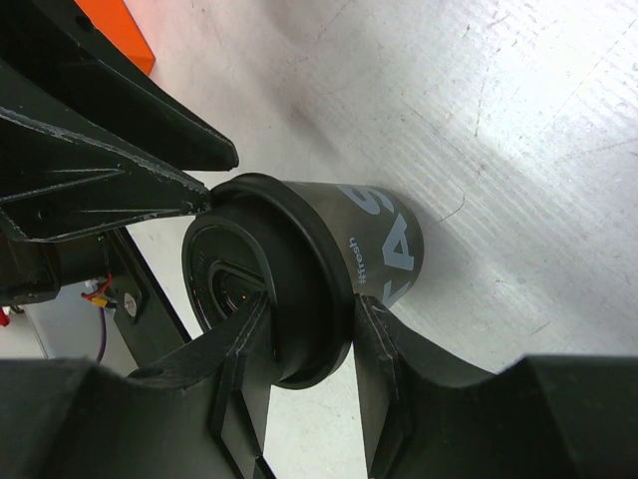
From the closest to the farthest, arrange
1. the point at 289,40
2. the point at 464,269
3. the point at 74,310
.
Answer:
the point at 464,269
the point at 289,40
the point at 74,310

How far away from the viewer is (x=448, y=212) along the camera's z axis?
20.2cm

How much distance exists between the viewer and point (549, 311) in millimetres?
179

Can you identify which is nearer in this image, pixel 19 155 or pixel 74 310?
pixel 19 155

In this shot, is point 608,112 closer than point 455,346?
Yes

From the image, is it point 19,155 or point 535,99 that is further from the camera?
point 535,99

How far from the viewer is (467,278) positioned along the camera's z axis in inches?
7.94

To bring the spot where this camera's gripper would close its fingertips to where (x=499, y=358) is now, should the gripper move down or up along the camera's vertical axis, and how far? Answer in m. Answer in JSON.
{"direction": "down", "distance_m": 0.042}

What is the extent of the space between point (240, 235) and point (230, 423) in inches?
2.86

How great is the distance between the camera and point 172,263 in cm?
40.1

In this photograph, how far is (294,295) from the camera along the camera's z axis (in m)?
0.129

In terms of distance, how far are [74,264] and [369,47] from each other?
41.3 centimetres

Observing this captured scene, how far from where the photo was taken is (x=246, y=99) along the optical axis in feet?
0.933

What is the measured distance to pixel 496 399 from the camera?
0.040m

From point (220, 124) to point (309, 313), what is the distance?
0.737 ft

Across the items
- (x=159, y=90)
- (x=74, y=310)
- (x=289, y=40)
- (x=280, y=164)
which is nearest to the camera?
(x=159, y=90)

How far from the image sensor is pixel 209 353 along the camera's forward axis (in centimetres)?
8.6

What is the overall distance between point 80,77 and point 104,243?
0.367 meters

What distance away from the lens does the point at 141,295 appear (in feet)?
1.468

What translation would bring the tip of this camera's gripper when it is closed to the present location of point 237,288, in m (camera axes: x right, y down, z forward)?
(-0.029, 0.002, 0.008)

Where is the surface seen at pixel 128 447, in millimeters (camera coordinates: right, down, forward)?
(-20, 22, 41)

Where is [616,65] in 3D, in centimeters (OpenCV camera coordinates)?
(11.4, -6.6, 14.8)

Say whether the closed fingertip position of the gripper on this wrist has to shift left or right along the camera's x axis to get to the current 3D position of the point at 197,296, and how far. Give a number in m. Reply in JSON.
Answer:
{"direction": "left", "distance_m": 0.050}

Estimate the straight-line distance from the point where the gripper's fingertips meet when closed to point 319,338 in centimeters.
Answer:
2.1

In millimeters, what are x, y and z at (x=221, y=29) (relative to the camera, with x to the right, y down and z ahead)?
(-70, -154, 288)

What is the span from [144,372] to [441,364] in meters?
0.058

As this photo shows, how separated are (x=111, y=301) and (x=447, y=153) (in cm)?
47.7
